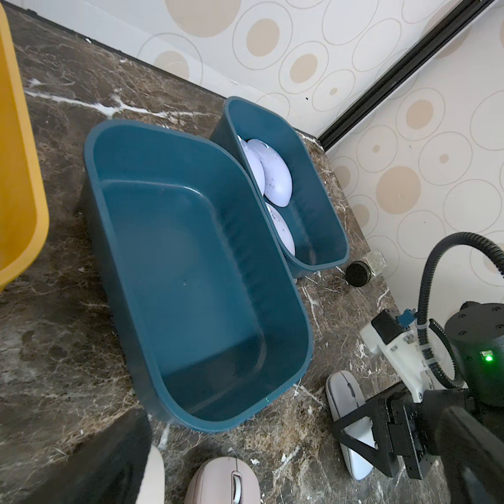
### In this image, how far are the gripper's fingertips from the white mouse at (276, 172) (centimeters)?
39.2

